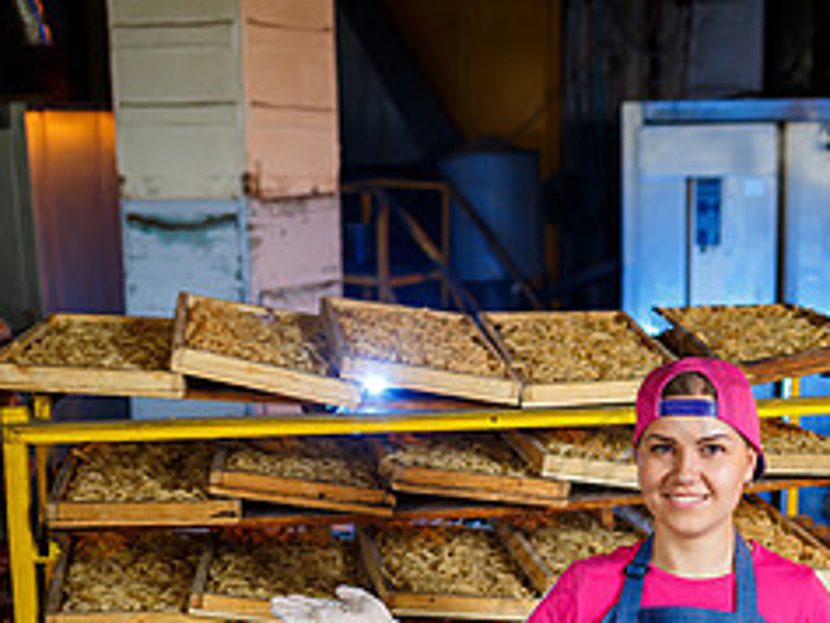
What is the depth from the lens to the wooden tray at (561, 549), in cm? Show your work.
Edge pixels: (531, 582), (635, 528)
True size parallel to the image plane ≈ 31.8 cm
Size in the image = sqrt((635 - 531)^2 + (582 - 528)^2) = 117 px
Focal length ≈ 1460 px
Distance = focal length * true size / size in the image = 1460 * 31.8 / 117 = 396.8 cm
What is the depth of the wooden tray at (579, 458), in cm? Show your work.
Edge pixels: (510, 445), (632, 445)
True size parallel to the image plane ≈ 29.3 cm
Size in the image = 632 - 510 = 122 px
Distance = focal length * true size / size in the image = 1460 * 29.3 / 122 = 350.6 cm
